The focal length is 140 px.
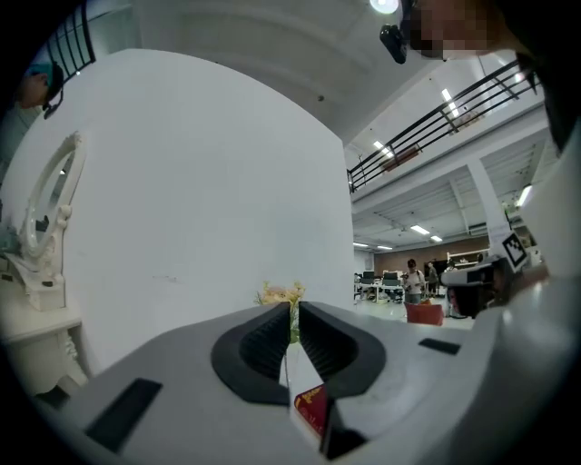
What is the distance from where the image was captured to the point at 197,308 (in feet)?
1.200

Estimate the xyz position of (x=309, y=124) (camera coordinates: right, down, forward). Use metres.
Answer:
(0.123, -0.751, 0.794)

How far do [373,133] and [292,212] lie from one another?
5.946m

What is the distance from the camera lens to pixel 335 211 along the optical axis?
0.693 meters

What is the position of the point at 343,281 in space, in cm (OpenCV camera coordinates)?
(25.4, 23.1, 62.0)

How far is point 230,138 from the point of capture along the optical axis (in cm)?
53.7

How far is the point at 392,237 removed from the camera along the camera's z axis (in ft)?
16.430

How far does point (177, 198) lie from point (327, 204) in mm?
657

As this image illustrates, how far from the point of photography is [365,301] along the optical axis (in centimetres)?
515.4

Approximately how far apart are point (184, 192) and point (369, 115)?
480.2 cm

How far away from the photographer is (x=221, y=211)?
0.467 metres

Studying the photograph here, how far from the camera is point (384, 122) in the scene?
345.2 centimetres

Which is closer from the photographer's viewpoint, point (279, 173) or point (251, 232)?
point (251, 232)

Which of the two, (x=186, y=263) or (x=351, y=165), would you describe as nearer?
(x=186, y=263)

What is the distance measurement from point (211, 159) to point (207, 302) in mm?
553

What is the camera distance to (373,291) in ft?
16.930

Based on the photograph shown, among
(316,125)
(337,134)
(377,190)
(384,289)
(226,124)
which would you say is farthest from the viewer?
(384,289)

